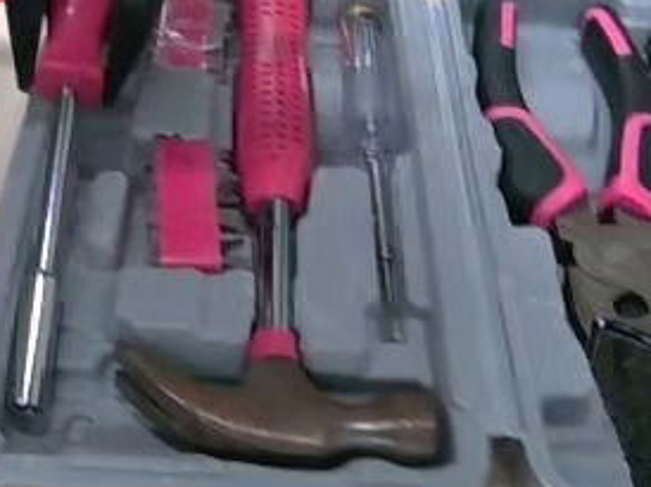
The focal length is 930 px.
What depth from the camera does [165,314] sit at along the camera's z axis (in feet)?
0.73

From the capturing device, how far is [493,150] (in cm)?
27.3

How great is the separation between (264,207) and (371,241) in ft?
0.10

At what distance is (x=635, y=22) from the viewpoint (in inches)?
12.81

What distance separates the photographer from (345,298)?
23.6 cm

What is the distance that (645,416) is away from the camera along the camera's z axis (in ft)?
0.32

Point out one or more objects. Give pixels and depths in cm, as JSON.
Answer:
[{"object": "hammer", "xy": [267, 214], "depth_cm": 24.7}, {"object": "pliers", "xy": [535, 143], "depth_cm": 27.2}, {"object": "gray tool case", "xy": [219, 483], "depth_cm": 19.3}]

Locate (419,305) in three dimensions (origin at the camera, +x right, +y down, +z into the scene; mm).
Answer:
(23, 16, 236)

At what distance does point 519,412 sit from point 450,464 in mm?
24

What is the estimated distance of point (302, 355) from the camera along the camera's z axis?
22.3 centimetres

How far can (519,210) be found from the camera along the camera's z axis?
0.866 ft

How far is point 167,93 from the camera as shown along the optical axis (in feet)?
0.90

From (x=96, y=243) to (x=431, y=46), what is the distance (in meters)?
0.13

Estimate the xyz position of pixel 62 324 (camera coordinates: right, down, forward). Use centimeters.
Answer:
(-6.6, 2.0, 22.5)

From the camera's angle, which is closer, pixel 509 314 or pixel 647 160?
pixel 509 314

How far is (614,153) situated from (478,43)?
6.1cm

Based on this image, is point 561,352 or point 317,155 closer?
point 561,352

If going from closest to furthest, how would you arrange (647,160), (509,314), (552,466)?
1. (552,466)
2. (509,314)
3. (647,160)
